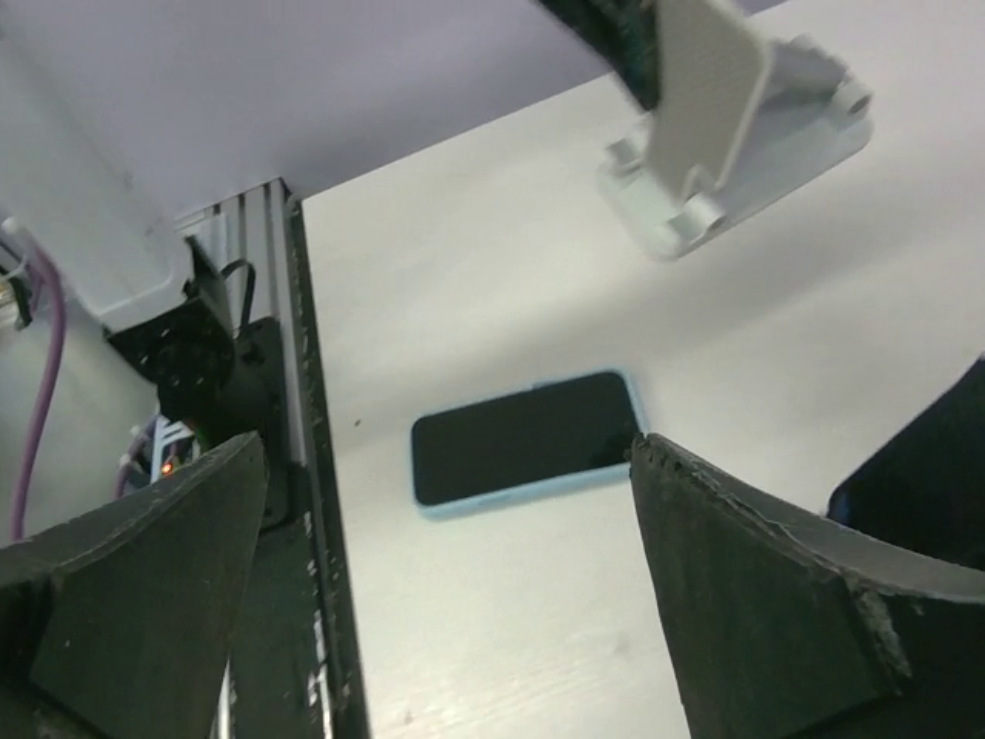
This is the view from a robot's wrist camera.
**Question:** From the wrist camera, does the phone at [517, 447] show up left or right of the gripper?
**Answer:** right

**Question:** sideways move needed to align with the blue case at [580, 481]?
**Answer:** right 7.7 cm

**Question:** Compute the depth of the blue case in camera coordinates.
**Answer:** 39.3 cm

